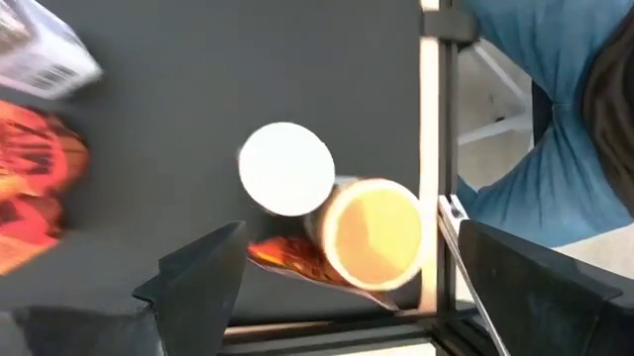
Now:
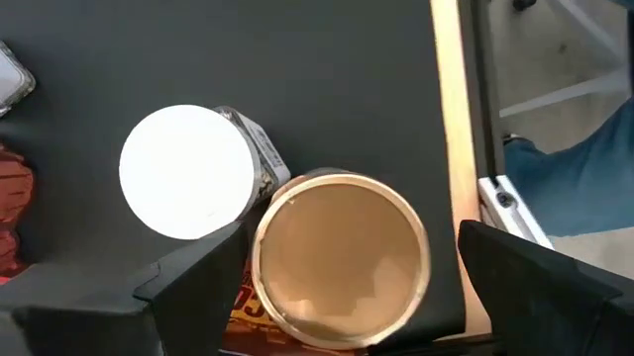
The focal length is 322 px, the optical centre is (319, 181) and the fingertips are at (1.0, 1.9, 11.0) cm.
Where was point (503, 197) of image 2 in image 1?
[454, 210]
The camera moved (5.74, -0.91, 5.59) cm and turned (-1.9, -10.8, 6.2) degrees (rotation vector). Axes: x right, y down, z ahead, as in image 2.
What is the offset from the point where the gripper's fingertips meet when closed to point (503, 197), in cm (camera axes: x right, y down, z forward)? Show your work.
In image 1: (454, 210)
Lens distortion: small
With the camera's turn undone = (454, 210) rotated by (1.9, 10.8, -6.2) degrees = (534, 182)
Parallax in x = 534 - 503 = 31 px
Pixels from centre = 534 - 319 = 215 px
Depth = (focal length * move right - pixels from centre * move ahead) / parallax = (322 * 5.74 - 215 * 5.59) / 31 = (1848.28 - 1201.85) / 31 = 646.43 / 31 = 20.9 cm
Right of the camera = (x - centre x) * depth / focal length = (503 - 319) * 20.9 / 322 = 11.9 cm
Down from the camera = (y - centre y) * depth / focal length = (197 - 181) * 20.9 / 322 = 1.0 cm
From the fingertips = (right, down, depth) - fingertips = (11.9, 1.0, 20.9) - (1.0, 1.9, 11.0) = (10.9, -0.9, 9.9) cm
Would the fingertips close on that exact spot? no
